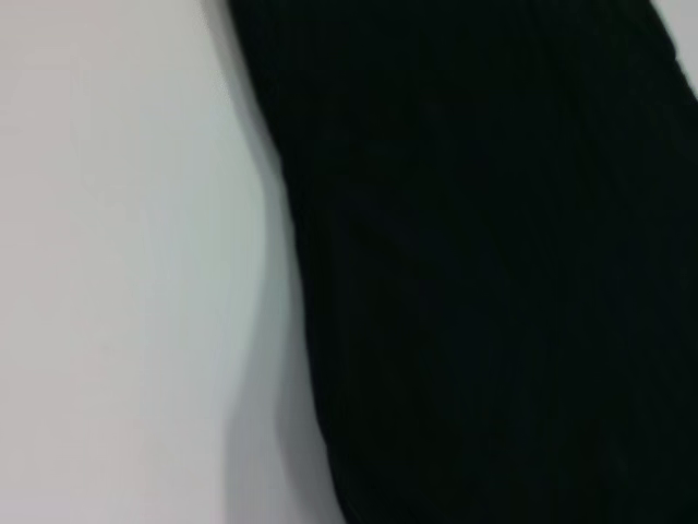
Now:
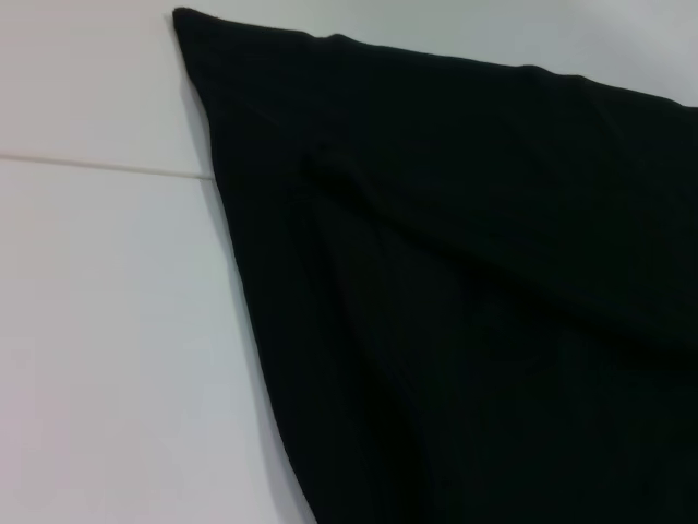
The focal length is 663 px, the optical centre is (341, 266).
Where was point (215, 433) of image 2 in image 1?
[202, 76]
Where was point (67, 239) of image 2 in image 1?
out of view
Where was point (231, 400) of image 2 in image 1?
[213, 58]
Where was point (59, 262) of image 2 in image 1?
out of view
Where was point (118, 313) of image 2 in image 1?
out of view
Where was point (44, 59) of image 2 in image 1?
out of view
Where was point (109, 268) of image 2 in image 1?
out of view
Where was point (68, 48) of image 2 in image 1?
out of view
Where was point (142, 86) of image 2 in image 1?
out of view
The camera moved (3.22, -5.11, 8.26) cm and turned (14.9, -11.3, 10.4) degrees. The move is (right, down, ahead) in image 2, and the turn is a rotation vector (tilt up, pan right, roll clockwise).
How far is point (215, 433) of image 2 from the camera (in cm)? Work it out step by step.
Same point in image 1: (202, 76)
Lens distortion: small
Corrected for the turn = (202, 76) rotated by (-14.9, 11.3, -10.4) degrees = (322, 270)
Shift in y = 270 − 433 = -163 px
Pixels from centre = 270 − 266 = 4 px
Depth = (focal length × move down − pixels from centre × move ahead) ÷ shift = (663 × (-5.11) − 4 × 8.26) ÷ (-163) = (-3387.93 − 33.04) ÷ (-163) = -3420.97 ÷ (-163) = 21.0 cm
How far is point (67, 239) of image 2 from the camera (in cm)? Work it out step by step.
Same point in image 1: out of view, so can't triangulate
Depth ≈ 25.6 cm
